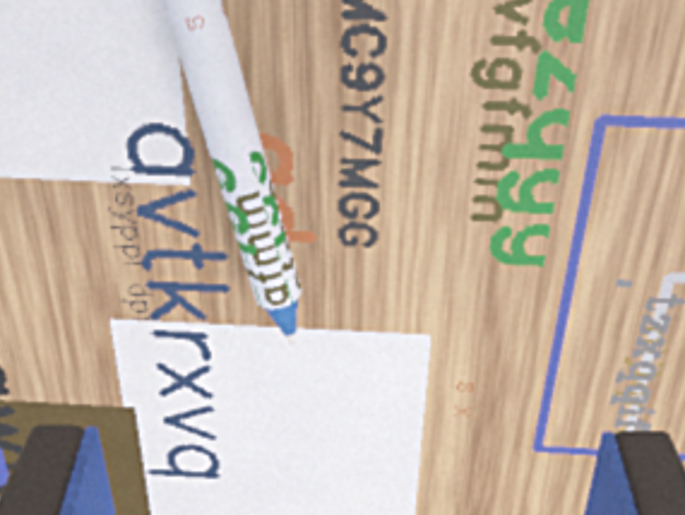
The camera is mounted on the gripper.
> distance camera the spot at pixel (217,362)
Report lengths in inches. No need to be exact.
8in
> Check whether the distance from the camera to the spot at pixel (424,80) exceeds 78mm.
yep
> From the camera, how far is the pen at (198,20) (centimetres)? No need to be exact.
15cm
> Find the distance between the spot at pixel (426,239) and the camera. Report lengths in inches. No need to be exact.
7in
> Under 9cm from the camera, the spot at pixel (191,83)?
nope
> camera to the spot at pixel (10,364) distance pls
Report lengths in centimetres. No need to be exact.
21cm
